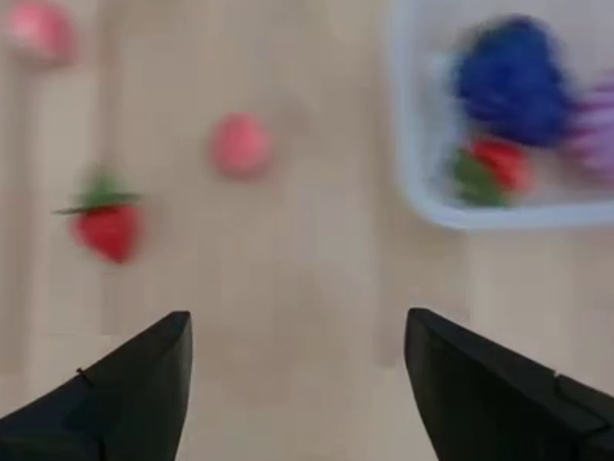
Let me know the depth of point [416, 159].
0.274 meters
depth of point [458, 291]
0.266 meters
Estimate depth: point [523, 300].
0.266 meters
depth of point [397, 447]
0.256 meters
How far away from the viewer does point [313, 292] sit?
0.265 meters
